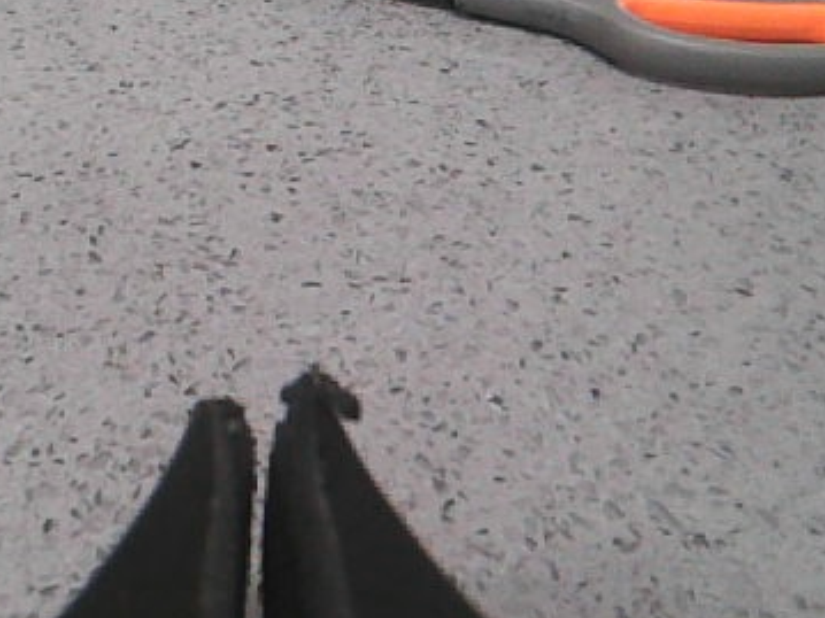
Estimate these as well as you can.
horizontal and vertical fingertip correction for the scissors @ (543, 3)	right: 72 mm, up: 9 mm
